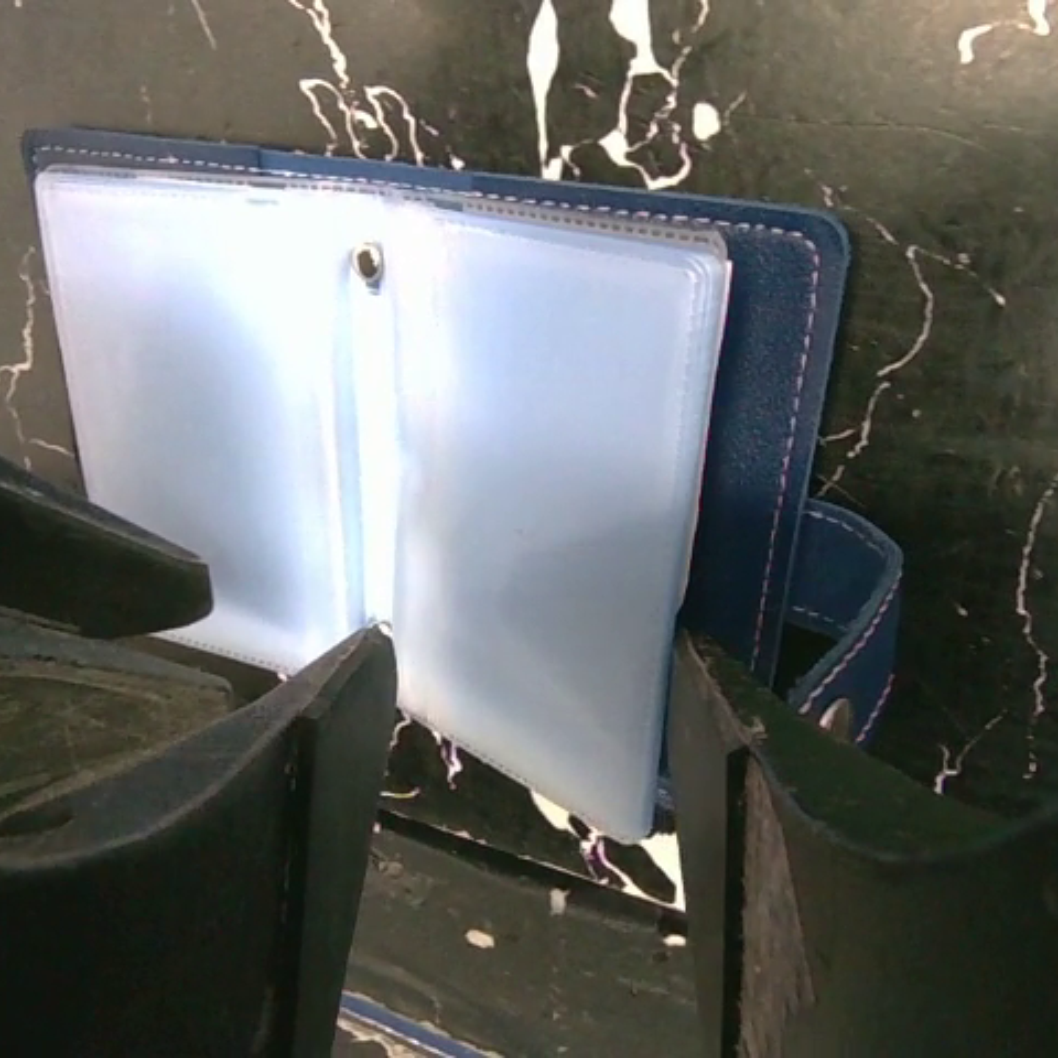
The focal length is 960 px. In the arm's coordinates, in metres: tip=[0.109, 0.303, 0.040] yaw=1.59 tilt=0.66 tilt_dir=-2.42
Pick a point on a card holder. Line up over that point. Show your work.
Card holder: at (393, 375)
Spot straight below the gripper: (552, 624)
Offset right in the picture ≈ -0.031 m
Offset up in the picture ≈ 0.038 m
Picture right, in the arm's axes = (cos(yaw), sin(yaw)) = (cos(1.59), sin(1.59)) = (-0.019, 1.000)
Picture up, in the arm's axes = (-sin(yaw), cos(yaw)) = (-1.000, -0.019)
Move = offset right × picture right + offset up × picture up = -0.031 × (-0.019, 1.000) + 0.038 × (-1.000, -0.019) = (-0.037, -0.032) m
Target = tip + move = (0.109, 0.303) + (-0.037, -0.032) = (0.072, 0.271) m
Length of the move = √((-0.037)² + (-0.032)²) = 0.049 m
Lined up before the move (within 0.02 m)? 0.049 ≥ 0.02, so no
